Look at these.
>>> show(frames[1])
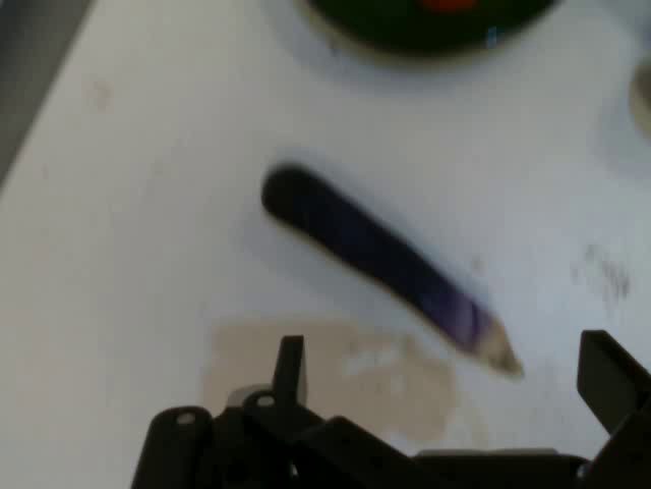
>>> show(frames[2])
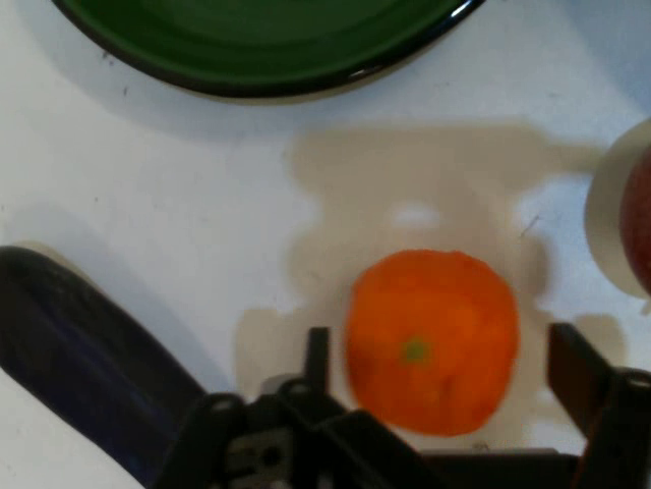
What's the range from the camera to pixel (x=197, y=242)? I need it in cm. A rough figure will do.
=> approximately 26cm
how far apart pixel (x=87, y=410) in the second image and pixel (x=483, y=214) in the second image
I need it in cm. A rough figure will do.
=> approximately 17cm
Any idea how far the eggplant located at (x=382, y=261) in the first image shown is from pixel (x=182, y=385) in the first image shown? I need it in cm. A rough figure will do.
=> approximately 17cm
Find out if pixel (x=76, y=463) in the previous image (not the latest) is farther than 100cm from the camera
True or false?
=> false
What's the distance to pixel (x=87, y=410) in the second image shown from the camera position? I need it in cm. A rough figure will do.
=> approximately 25cm
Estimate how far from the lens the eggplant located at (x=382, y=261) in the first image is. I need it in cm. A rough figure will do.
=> approximately 40cm
